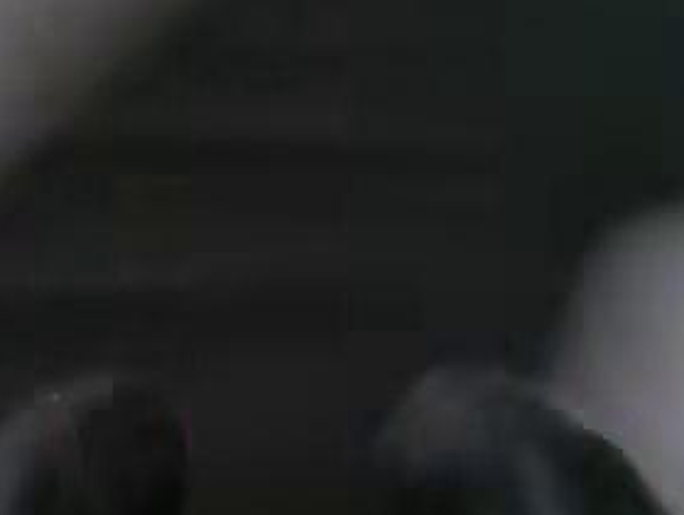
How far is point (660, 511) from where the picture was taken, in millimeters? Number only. 69
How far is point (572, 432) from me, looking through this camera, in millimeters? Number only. 76
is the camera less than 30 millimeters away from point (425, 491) No.
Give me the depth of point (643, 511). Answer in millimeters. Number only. 68
